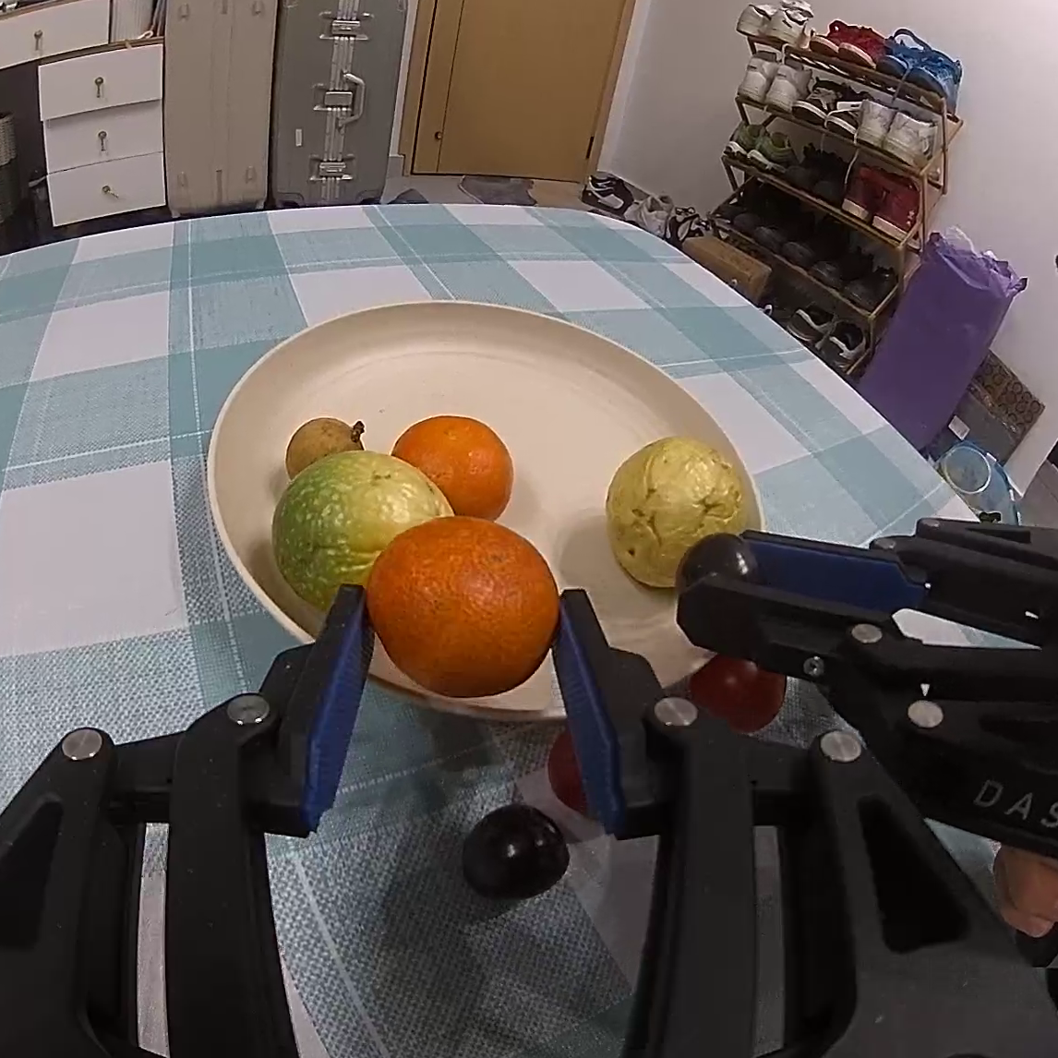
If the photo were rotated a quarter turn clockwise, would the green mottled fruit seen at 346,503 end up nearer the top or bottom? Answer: top
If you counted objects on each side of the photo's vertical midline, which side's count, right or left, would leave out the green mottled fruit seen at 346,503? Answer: right
